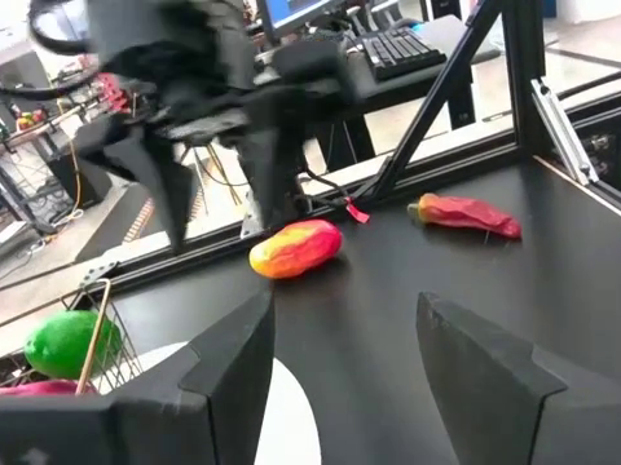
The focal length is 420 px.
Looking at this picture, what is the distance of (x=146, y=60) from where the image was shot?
0.748 feet

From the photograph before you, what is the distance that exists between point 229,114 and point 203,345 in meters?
0.203

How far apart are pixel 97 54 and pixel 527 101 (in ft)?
1.701

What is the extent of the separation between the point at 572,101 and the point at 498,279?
39.4 centimetres

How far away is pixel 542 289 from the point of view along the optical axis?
0.385 meters

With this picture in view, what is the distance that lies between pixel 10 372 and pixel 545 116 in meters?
0.764

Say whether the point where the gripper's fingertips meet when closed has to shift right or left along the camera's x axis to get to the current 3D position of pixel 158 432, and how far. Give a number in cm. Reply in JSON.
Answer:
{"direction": "left", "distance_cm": 2.5}

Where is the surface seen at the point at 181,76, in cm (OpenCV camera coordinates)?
(-7.8, -9.5, 25.4)

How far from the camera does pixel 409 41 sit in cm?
105.1

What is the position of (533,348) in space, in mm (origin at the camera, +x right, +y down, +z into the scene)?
(40, 21, 74)

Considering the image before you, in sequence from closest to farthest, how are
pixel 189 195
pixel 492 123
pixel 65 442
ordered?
pixel 65 442 → pixel 189 195 → pixel 492 123

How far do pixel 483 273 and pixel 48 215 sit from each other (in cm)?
429.6

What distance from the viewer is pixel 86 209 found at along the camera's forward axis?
392.1 cm

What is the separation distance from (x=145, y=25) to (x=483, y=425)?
22.4 centimetres

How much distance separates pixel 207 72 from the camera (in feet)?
0.826

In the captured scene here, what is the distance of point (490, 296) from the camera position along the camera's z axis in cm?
39.8

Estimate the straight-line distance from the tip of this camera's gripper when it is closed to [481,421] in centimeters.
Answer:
4.3

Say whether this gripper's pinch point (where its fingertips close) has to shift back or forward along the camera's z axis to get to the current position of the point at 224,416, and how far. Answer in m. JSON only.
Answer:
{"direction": "back", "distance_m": 0.046}

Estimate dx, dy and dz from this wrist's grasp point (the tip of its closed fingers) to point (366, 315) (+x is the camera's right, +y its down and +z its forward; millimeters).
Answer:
(48, 66, 325)

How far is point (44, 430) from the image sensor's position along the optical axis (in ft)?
0.115

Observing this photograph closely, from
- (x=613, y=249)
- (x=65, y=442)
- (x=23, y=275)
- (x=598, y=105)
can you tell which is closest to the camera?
(x=65, y=442)

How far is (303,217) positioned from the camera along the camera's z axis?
63.4 centimetres

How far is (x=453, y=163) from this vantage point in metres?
0.603

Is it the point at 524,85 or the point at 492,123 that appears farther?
the point at 492,123

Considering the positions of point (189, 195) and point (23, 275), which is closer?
point (189, 195)

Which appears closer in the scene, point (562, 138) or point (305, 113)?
point (305, 113)

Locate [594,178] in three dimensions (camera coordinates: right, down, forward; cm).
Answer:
(33.3, -6.3, 48.9)
